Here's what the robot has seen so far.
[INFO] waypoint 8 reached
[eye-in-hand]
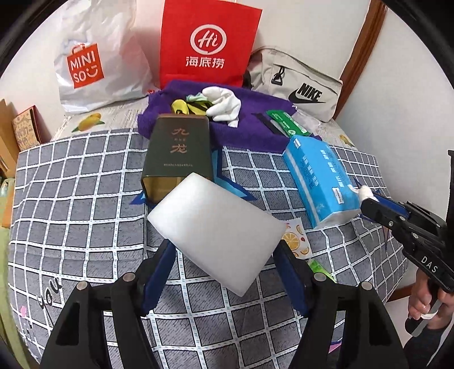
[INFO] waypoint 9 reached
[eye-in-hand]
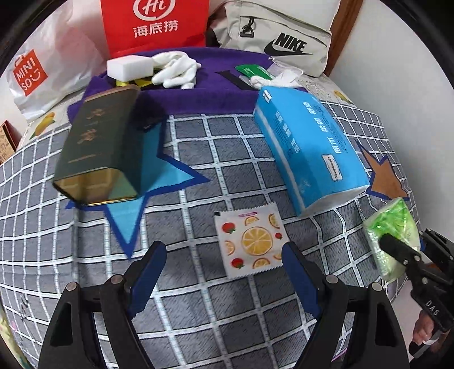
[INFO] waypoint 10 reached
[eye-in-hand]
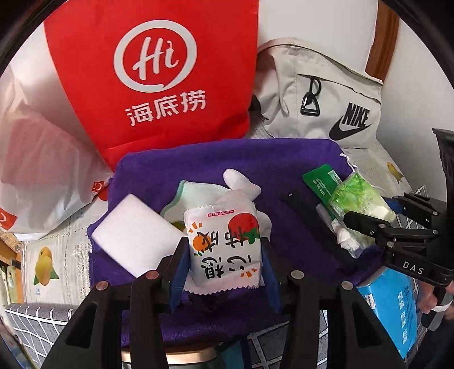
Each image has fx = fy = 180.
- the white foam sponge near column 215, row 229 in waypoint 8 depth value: 10.6 cm.
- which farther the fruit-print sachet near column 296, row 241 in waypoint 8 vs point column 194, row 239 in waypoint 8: The fruit-print sachet near column 296, row 241 in waypoint 8.
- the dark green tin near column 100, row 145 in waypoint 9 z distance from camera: 11.1 cm.
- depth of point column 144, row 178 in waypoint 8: 16.9 cm.
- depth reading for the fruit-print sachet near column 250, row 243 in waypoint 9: 14.9 cm.
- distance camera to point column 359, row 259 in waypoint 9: 15.6 cm.
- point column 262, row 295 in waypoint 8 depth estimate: 17.9 cm.
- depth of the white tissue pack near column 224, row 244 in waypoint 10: 10.6 cm.
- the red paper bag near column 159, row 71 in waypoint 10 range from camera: 13.6 cm.
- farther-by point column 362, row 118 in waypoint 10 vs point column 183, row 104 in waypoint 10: 4.5 cm.
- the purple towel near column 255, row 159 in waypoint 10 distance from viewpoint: 23.6 cm.
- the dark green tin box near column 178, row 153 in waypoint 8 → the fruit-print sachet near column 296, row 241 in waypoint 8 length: 18.5 cm.
